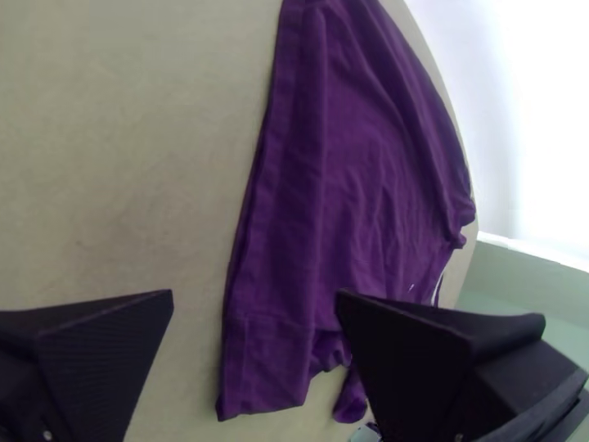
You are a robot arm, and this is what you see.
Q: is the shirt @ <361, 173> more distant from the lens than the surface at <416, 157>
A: no
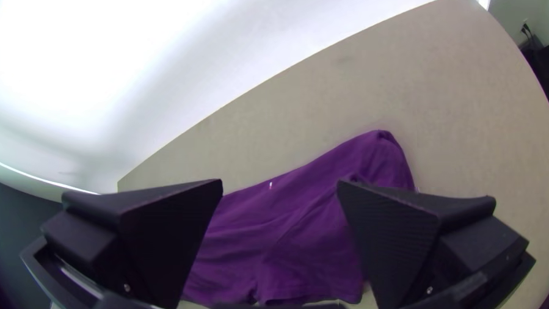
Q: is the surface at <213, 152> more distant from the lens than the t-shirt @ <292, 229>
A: yes
